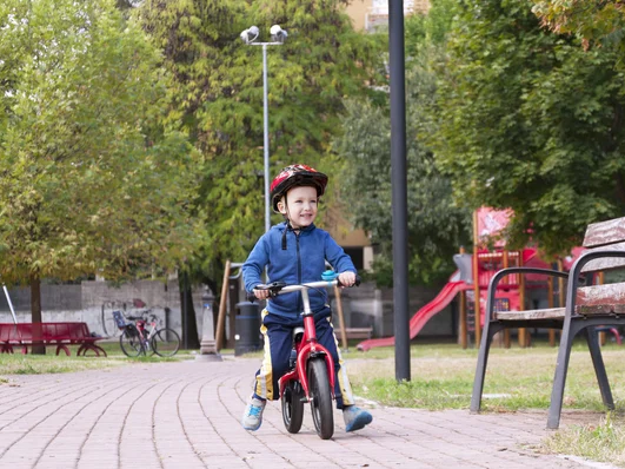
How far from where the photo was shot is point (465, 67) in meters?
25.7

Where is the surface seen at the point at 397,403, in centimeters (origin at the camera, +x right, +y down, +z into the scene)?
(65, 130, 952)

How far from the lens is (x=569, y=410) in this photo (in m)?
8.57

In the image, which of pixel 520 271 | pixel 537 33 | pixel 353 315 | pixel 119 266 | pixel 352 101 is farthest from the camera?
pixel 353 315

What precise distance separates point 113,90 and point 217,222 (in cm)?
883

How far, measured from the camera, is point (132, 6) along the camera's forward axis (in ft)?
131

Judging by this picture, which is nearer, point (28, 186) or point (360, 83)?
point (28, 186)

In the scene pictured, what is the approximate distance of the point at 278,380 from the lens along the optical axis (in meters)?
7.34

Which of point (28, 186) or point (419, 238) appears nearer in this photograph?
point (28, 186)

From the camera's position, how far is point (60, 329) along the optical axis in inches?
1108

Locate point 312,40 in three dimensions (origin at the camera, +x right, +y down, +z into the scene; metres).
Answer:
(0.00, -6.02, 38.35)

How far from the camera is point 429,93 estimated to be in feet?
129

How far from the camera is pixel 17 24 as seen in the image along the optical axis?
28.2m

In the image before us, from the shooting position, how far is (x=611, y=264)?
328 inches

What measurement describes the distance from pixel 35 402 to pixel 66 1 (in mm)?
19616

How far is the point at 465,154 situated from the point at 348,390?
19.6m

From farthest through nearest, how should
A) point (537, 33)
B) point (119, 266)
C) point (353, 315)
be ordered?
1. point (353, 315)
2. point (119, 266)
3. point (537, 33)

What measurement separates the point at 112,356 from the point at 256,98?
12.4 metres

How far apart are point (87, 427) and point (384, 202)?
31.0m

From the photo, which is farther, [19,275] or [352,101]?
[352,101]

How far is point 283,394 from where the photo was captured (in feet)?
24.4

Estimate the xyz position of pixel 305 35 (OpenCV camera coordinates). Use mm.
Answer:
(-220, -6164, 38344)

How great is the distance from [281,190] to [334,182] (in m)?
31.5
